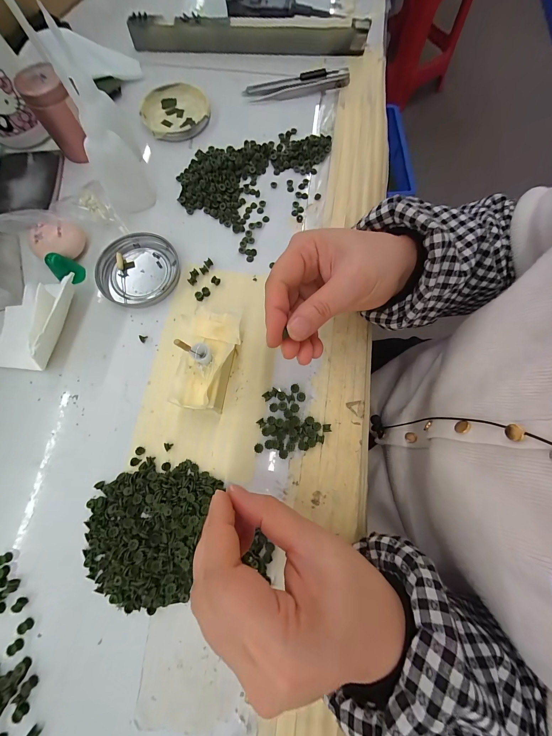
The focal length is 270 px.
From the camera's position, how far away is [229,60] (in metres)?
0.35

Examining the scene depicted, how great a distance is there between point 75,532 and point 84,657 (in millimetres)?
83

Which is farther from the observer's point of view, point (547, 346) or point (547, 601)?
point (547, 346)

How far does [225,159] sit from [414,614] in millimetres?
406

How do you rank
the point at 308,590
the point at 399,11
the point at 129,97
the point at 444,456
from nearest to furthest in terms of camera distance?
the point at 308,590 < the point at 444,456 < the point at 129,97 < the point at 399,11

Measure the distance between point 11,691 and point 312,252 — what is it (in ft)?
1.20

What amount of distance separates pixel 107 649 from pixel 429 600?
22.2 centimetres

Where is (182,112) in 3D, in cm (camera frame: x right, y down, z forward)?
(-11.3, -30.6, 32.6)

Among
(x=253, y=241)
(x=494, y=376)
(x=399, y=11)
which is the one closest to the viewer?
(x=494, y=376)

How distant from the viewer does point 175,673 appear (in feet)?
0.63

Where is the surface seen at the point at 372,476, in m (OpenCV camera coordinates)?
(0.116, 0.130, 0.326)

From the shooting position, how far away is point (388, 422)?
0.30 metres

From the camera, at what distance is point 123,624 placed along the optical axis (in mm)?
196

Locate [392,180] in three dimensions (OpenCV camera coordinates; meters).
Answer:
(0.332, -0.534, 0.772)

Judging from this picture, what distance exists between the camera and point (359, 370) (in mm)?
247

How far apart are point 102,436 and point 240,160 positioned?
0.31 m

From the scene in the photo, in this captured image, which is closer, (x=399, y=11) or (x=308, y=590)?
(x=308, y=590)

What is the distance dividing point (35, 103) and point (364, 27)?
385 mm

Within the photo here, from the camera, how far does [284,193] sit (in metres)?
0.30

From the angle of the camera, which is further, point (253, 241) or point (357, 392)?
point (253, 241)

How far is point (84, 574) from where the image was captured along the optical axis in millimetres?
205

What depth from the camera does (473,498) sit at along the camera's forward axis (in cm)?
18.8

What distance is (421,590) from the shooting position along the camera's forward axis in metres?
0.14
